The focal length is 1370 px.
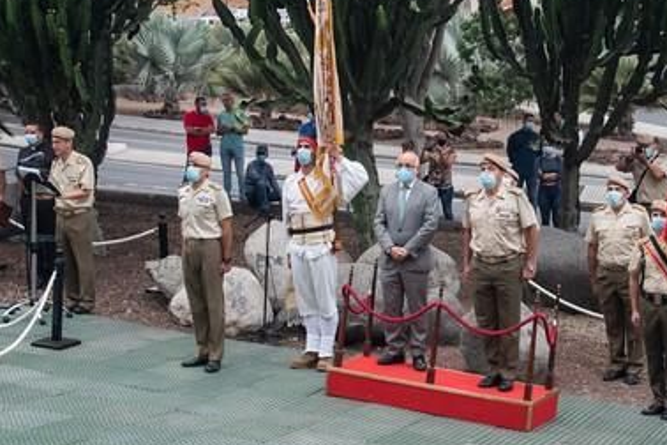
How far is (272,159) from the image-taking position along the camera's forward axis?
29.1 meters

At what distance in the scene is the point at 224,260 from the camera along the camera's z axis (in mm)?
10390

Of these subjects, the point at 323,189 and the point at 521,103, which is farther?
the point at 521,103

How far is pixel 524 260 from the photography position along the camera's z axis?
9.77 metres

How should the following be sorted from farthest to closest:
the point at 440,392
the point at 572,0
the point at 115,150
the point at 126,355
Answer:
the point at 115,150
the point at 572,0
the point at 126,355
the point at 440,392

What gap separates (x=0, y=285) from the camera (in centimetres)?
1355

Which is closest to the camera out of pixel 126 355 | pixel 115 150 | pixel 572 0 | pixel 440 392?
pixel 440 392

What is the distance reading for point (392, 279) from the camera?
1008 centimetres

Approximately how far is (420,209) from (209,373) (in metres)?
2.01

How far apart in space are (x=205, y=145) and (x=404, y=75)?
5335mm

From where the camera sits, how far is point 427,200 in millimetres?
9954

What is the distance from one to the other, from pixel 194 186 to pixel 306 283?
1119 mm

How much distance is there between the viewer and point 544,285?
1289 cm

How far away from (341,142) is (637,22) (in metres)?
4.85

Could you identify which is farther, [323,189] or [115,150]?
[115,150]

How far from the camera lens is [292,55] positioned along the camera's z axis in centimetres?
1405

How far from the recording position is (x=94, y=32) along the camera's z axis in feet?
49.6

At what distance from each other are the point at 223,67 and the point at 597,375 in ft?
75.1

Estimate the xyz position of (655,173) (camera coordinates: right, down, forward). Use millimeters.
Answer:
(2891, -435, 12310)

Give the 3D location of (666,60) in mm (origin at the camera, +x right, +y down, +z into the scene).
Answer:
(3474, -1686, 14338)

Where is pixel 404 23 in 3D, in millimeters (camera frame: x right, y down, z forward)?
(695, -1930, 13335)

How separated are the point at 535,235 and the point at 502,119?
26178 millimetres

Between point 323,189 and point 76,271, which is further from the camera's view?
point 76,271
